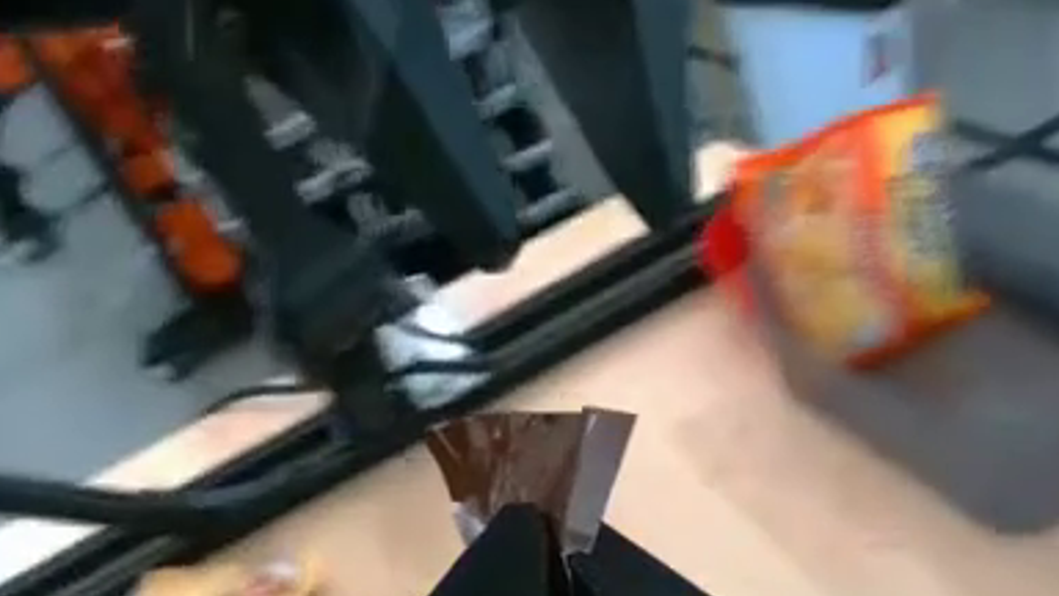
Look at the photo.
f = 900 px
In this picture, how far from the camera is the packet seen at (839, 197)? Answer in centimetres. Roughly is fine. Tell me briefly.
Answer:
Seen from the camera, the packet seen at (839, 197) lies at a depth of 47 centimetres.
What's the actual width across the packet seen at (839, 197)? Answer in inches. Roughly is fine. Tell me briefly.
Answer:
The real-world width of the packet seen at (839, 197) is close to 4 inches.
